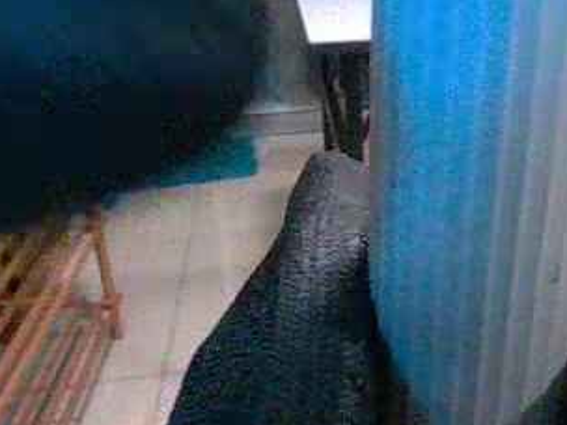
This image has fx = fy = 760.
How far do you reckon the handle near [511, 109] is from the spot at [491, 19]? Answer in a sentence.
From the handle near [511, 109] to the spot at [491, 19] it is 0.3 in.
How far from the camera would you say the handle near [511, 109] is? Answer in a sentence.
The camera sees the handle near [511, 109] at a depth of 2.1 in.
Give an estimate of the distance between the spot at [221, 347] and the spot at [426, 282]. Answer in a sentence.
The vector from the spot at [221, 347] to the spot at [426, 282] has a length of 0.7 in.
